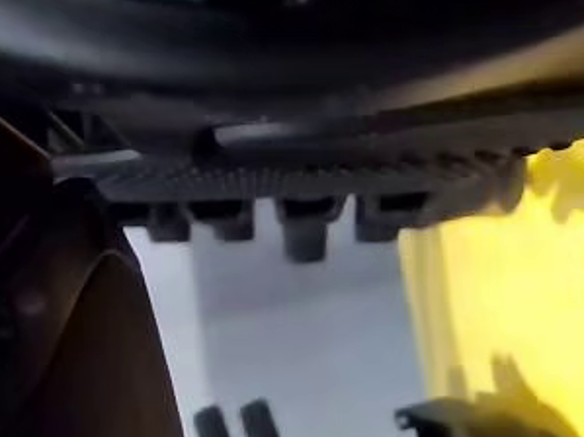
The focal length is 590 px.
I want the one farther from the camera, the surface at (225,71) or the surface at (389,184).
The surface at (389,184)
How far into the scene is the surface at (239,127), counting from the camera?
2.7 in
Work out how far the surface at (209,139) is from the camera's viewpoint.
2.9 in
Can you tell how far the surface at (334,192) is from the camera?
3.9 in
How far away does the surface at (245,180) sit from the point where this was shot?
3.5 in
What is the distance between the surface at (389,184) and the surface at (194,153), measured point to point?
1.3 in
